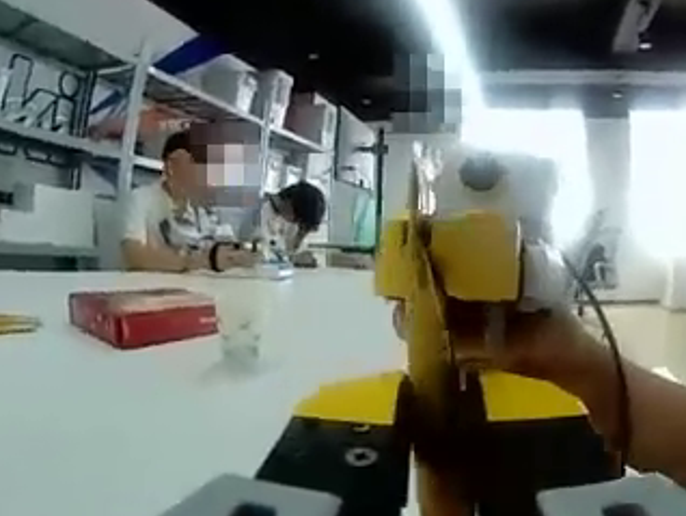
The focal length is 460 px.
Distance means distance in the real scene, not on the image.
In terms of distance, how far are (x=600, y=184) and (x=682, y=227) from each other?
1093 millimetres

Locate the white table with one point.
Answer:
(14, 450)

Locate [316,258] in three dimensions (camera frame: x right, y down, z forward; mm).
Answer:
(-139, 2, 2344)

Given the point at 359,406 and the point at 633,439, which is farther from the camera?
the point at 633,439

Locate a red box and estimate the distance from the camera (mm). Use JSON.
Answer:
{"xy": [143, 316], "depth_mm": 603}

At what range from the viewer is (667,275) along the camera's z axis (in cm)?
400.9

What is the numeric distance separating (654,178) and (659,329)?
195.7 cm

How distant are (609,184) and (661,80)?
131.9cm

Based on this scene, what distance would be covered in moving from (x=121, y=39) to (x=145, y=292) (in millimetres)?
2986

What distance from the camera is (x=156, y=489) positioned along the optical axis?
0.267 metres

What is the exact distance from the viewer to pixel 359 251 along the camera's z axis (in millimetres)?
2370

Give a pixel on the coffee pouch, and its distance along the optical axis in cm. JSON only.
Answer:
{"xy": [447, 504], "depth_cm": 11.2}

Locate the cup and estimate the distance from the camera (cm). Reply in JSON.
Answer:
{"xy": [244, 320], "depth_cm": 56.7}

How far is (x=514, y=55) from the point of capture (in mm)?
4131

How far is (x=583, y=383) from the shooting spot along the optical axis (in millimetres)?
239

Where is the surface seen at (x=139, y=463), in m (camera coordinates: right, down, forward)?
(-0.161, 0.158, 0.296)

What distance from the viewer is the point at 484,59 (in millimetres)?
4362

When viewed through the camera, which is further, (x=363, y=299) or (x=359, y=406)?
(x=363, y=299)

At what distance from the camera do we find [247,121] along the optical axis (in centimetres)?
359.2

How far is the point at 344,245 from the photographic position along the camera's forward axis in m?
2.332

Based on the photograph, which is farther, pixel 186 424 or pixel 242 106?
pixel 242 106
